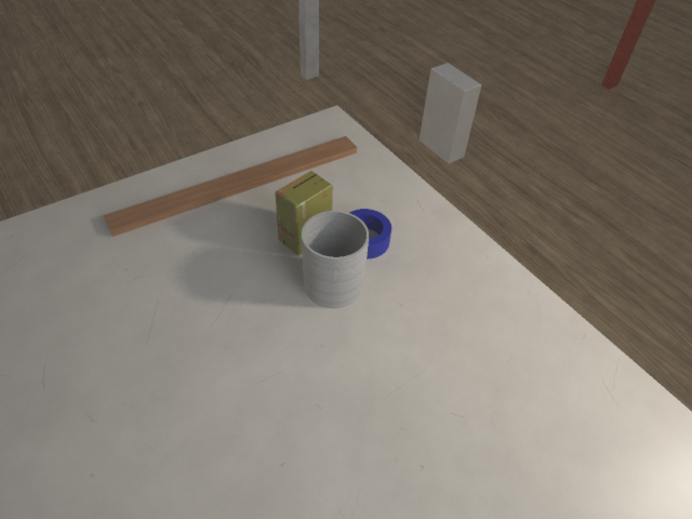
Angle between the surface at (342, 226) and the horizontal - 90°
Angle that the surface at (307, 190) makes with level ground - 1°
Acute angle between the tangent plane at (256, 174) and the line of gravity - 89°
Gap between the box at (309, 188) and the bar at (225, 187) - 7 cm
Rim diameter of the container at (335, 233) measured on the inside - 5 cm
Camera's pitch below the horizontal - 48°
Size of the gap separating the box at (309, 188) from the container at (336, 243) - 2 cm
